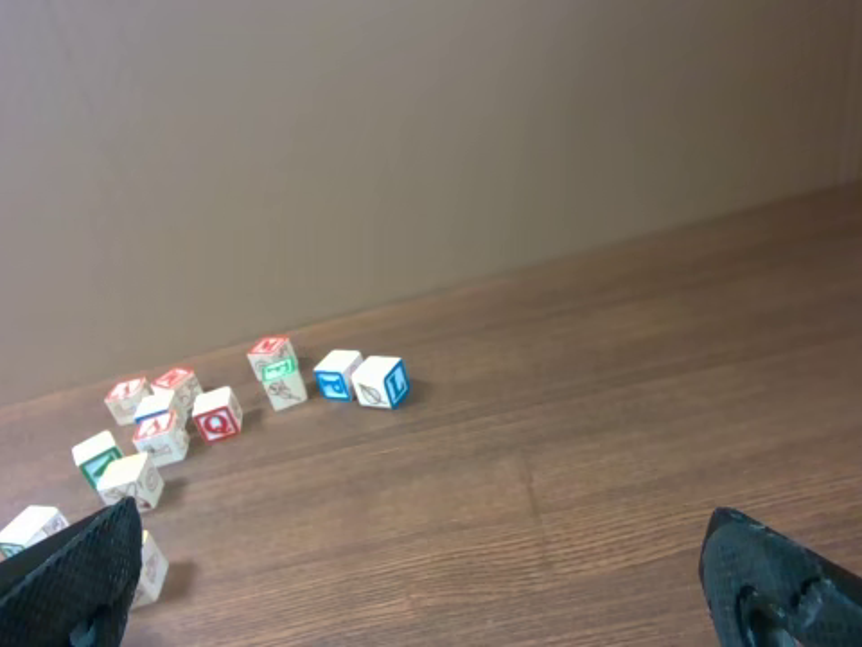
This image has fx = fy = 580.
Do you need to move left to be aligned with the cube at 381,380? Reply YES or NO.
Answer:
YES
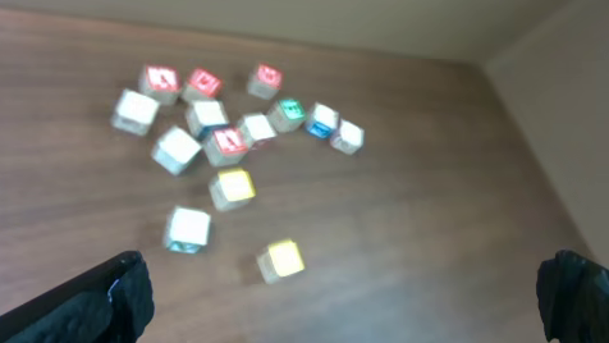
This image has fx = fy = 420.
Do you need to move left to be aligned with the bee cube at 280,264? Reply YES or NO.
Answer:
YES
